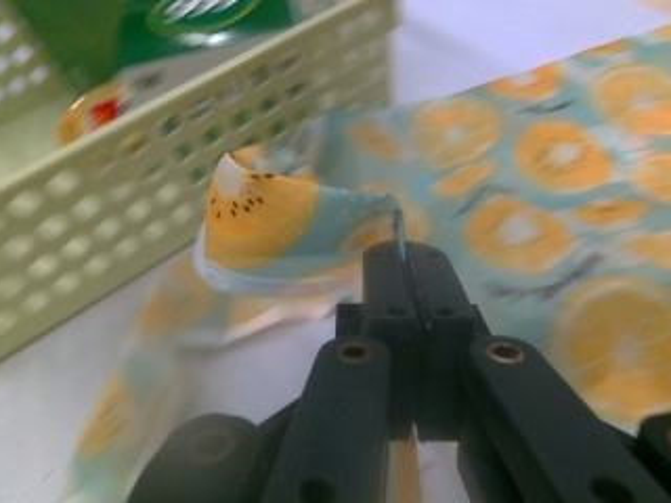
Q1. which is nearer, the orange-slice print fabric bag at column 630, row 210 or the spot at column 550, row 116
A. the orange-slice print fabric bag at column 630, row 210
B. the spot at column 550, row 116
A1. A

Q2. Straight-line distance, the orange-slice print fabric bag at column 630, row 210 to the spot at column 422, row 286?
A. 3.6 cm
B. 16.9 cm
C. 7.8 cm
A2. B

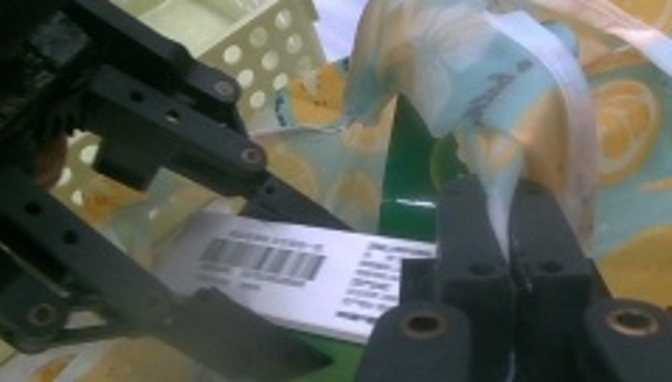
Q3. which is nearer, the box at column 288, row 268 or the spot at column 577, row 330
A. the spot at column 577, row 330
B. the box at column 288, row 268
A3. A

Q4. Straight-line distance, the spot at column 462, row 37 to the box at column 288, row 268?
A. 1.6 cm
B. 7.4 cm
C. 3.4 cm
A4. B

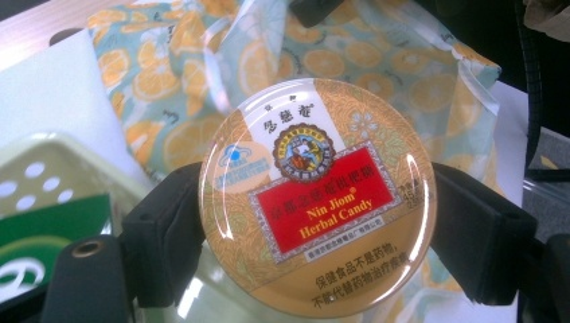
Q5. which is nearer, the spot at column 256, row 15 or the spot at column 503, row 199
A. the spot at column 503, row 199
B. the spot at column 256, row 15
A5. A

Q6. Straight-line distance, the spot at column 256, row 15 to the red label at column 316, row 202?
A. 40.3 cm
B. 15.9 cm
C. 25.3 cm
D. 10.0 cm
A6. B

